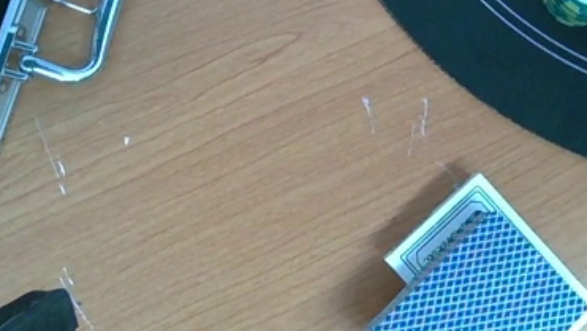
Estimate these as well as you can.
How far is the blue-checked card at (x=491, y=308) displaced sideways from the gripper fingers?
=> 6.0 cm right.
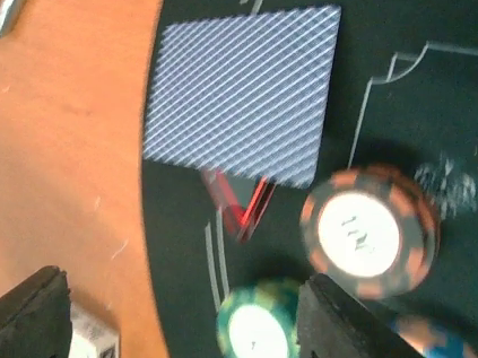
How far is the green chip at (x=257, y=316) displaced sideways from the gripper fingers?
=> 2.6 cm right.
